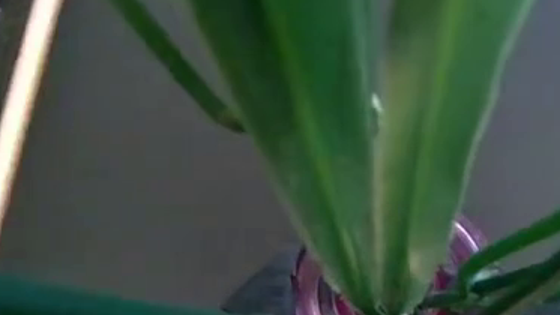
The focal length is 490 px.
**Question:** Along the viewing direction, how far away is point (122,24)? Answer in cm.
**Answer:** 26.6

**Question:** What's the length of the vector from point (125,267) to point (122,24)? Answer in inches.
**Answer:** 4.9

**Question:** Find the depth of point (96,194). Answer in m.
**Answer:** 0.252

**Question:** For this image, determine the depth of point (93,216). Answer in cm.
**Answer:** 25.0

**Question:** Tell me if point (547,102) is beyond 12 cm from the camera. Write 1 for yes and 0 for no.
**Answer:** 1

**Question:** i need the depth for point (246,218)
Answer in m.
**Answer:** 0.237

